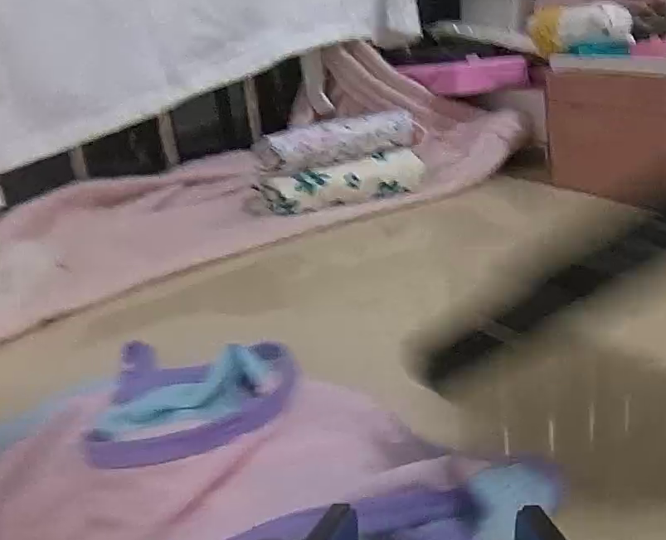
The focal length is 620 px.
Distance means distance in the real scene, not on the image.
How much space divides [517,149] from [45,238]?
590 mm

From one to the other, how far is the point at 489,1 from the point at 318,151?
46.8 cm

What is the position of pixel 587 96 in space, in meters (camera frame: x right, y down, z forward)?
(0.249, -0.185, 0.575)

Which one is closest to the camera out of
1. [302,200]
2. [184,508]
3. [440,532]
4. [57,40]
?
[440,532]

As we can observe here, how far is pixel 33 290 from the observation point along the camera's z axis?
0.547m

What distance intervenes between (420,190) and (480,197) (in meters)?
0.064

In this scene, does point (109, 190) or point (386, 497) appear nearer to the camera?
point (386, 497)

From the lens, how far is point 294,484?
0.807ft

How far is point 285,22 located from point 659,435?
2.293 feet

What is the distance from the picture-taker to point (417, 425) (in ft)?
0.903

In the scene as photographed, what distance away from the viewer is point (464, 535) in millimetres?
197

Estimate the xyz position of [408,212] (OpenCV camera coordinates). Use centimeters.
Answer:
(7.5, -5.9, 62.0)

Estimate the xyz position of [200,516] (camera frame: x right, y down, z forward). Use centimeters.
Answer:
(-5.8, 9.9, 23.8)

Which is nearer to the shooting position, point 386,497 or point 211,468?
point 386,497

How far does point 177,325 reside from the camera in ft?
1.468

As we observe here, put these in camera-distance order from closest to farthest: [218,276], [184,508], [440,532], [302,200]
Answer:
[440,532] < [184,508] < [218,276] < [302,200]

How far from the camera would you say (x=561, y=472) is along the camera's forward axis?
225 millimetres

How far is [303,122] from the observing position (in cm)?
87.2

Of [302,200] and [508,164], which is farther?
[508,164]

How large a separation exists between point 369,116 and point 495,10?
0.387 meters

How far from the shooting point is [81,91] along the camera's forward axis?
735 millimetres

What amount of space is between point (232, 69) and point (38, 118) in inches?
10.16

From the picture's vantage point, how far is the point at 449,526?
0.201 m
